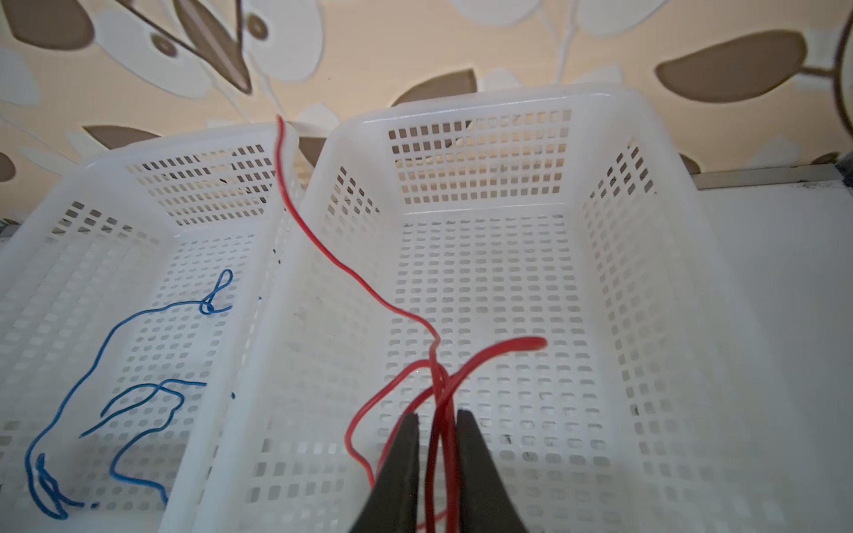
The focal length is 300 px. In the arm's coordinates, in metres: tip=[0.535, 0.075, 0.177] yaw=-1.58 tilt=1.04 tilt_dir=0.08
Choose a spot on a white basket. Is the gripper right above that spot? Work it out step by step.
White basket: at (164, 213)
Going straight down, the gripper lands at: (434, 429)
Error right in the picture ≈ -0.348 m
Error up in the picture ≈ 0.232 m
Picture right, in the arm's axes = (cos(yaw), sin(yaw)) = (cos(-1.58), sin(-1.58)) = (-0.009, -1.000)
Picture up, in the arm's axes = (-sin(yaw), cos(yaw)) = (1.000, -0.009)
Move = error right × picture right + error up × picture up = -0.348 × (-0.009, -1.000) + 0.232 × (1.000, -0.009) = (0.235, 0.346) m
Goal = tip + move = (0.535, 0.075) + (0.235, 0.346) = (0.770, 0.421) m
Length of the move = √(0.235² + 0.346²) = 0.418 m
Lined up (within 0.02 m)? 0.418 ≥ 0.02, so no
